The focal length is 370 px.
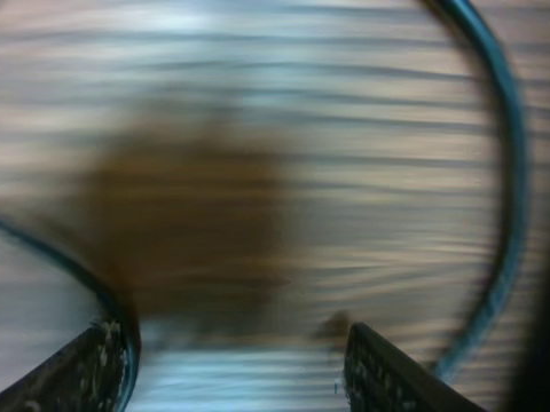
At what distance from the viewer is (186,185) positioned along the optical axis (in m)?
0.09

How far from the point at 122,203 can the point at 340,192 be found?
0.06m

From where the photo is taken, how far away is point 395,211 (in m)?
0.10

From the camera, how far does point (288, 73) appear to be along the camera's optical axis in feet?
0.30

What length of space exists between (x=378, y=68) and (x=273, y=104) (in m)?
0.03

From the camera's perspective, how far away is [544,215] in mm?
111

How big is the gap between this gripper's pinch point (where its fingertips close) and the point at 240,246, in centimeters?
2.4

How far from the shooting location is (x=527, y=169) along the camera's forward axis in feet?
0.35

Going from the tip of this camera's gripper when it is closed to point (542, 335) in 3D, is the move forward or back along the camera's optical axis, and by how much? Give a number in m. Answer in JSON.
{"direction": "forward", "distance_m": 0.023}

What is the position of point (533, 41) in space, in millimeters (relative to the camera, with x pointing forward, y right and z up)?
(101, 66, 42)

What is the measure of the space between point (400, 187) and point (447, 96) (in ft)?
0.09

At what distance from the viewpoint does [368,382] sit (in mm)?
83

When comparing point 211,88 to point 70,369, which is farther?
point 211,88

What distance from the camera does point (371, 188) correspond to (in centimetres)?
10.0

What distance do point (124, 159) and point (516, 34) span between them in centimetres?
10.4

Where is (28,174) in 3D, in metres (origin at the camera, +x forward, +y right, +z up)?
(0.085, -0.060, 0.008)

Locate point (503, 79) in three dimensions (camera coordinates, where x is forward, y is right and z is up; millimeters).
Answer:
(102, 59, 33)

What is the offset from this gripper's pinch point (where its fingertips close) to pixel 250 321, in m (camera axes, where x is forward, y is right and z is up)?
(0.006, 0.002, 0.003)

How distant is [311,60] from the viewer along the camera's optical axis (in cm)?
9.2

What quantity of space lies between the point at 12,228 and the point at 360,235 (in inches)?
3.52

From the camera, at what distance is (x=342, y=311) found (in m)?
0.10

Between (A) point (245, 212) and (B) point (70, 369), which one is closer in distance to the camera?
(B) point (70, 369)

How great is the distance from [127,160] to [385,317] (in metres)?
0.08

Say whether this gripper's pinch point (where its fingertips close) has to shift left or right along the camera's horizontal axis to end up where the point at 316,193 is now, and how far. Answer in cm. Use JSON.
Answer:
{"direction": "right", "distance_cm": 2.0}

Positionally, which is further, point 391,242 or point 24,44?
point 391,242
